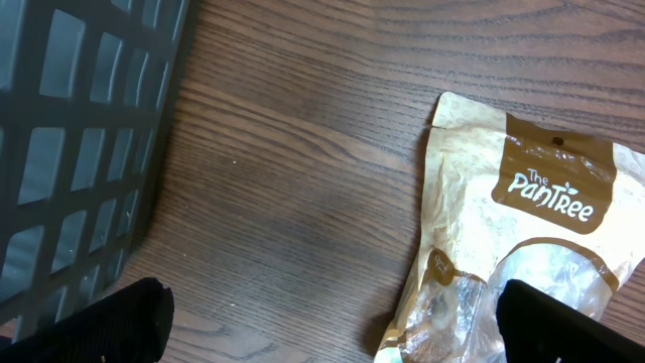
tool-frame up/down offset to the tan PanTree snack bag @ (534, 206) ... Down by 0.026 m
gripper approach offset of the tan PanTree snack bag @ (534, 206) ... 0.098 m
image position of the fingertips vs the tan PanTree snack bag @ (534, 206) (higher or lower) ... Lower
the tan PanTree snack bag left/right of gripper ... Right
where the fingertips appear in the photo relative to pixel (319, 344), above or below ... Above
